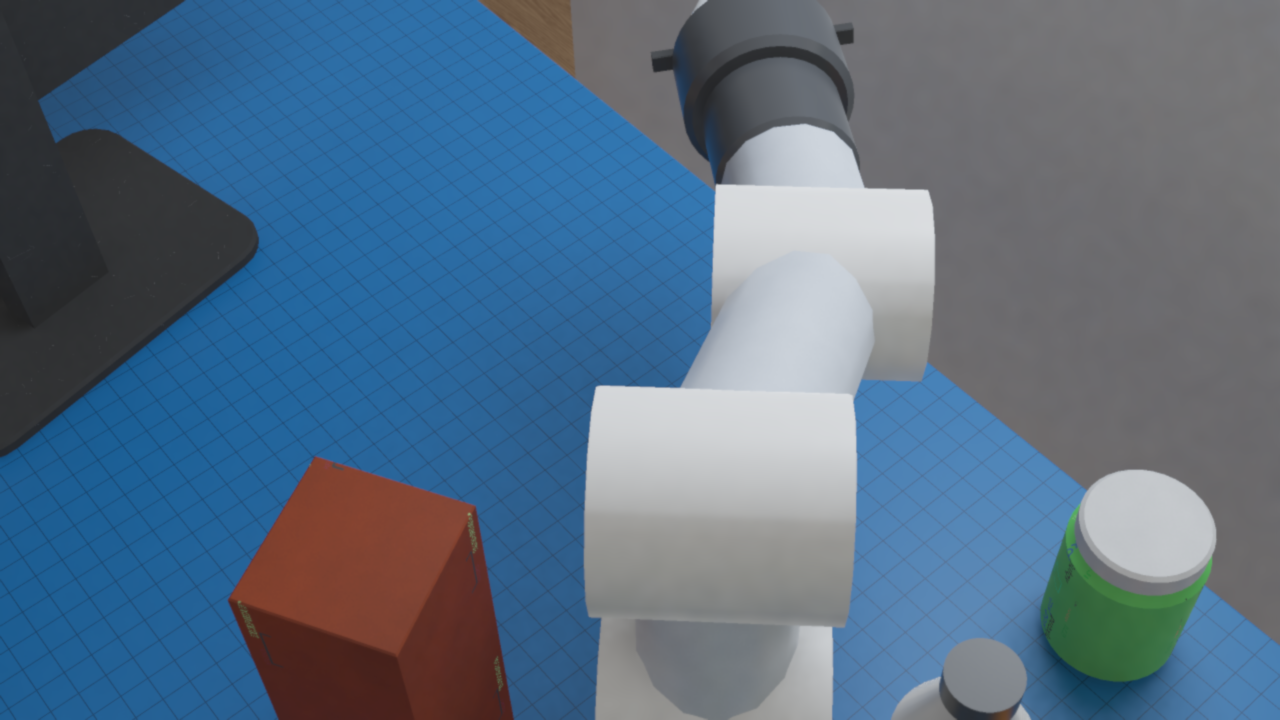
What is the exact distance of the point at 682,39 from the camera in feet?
2.56

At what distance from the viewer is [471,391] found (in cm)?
91.1

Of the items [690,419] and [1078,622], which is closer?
[690,419]

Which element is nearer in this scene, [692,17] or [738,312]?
[738,312]

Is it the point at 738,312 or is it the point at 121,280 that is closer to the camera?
the point at 738,312

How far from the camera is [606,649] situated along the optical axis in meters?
0.61

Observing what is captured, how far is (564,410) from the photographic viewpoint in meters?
0.90

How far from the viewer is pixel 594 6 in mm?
1712

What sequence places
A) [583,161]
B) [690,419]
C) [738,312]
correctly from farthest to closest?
1. [583,161]
2. [738,312]
3. [690,419]

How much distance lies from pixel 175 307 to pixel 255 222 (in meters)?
0.08

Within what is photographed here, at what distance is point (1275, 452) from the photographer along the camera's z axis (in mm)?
1246

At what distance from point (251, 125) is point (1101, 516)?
23.69 inches

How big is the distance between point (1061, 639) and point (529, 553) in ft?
0.89

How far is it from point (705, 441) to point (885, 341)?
0.14 meters

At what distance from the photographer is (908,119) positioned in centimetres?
138.8

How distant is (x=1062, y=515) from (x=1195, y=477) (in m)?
0.54

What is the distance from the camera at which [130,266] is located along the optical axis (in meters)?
0.96

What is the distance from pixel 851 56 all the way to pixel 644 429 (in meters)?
0.93

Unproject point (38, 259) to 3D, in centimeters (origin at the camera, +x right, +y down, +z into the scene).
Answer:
(-33.8, -5.6, 91.0)

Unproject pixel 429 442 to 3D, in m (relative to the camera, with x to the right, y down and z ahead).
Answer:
(-0.115, 0.045, 0.890)

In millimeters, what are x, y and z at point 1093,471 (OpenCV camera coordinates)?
(404, 99, 1446)

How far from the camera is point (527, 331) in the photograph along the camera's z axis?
0.94m

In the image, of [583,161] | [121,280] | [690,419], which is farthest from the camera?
[583,161]
